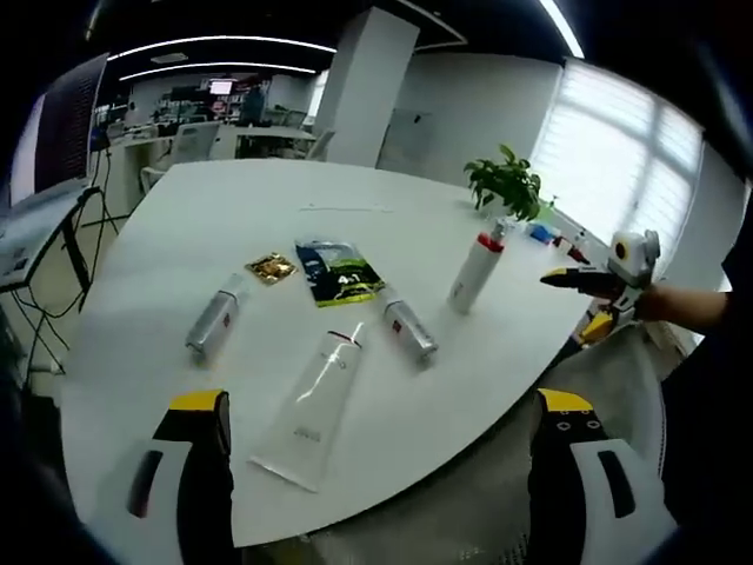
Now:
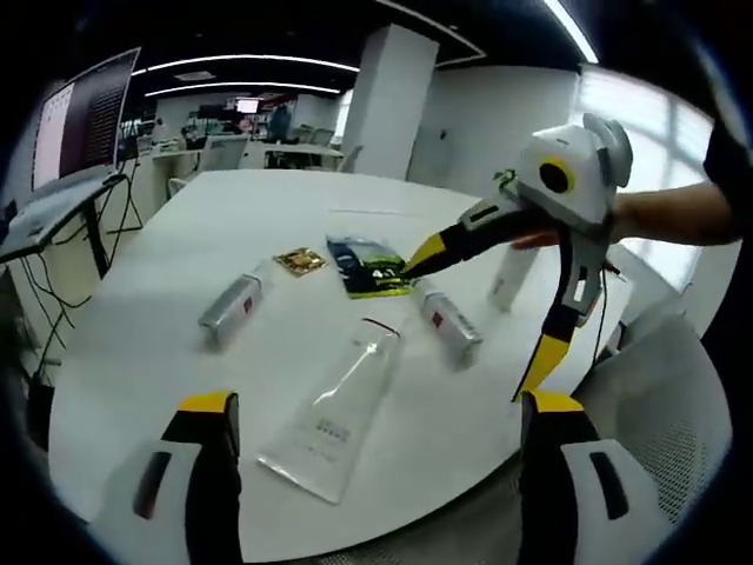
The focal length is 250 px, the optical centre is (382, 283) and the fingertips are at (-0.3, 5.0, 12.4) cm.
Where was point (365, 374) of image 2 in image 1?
[330, 383]
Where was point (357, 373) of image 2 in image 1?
[324, 383]
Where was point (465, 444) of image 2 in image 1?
[421, 439]
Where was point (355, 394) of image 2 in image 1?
[323, 402]
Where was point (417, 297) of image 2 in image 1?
[379, 304]
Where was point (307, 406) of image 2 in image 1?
[285, 412]
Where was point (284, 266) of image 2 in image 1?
[256, 275]
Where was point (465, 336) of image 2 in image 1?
[421, 344]
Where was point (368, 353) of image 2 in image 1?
[332, 363]
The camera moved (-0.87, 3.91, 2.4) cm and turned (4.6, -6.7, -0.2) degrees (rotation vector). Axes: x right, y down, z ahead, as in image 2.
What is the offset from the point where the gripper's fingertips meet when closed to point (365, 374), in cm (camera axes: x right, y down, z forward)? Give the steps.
In image 1: (330, 383)
Lens distortion: too large to triangulate
Estimated depth ≈ 18.8 cm
Right of the camera ≈ -1.3 cm
Down from the camera ≈ 7.2 cm
From the fingertips = (right, down, depth) - fingertips = (-1.3, 7.2, 18.8) - (-0.3, 5.0, 12.4) = (-1.0, 2.2, 6.4) cm
Between the fingers? no
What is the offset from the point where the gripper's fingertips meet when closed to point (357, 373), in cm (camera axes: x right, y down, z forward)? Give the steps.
In image 1: (324, 383)
Lens distortion: too large to triangulate
Estimated depth ≈ 18.7 cm
Right of the camera ≈ -2.0 cm
Down from the camera ≈ 7.1 cm
From the fingertips = (right, down, depth) - fingertips = (-2.0, 7.1, 18.7) - (-0.3, 5.0, 12.4) = (-1.7, 2.1, 6.3) cm
Between the fingers? no
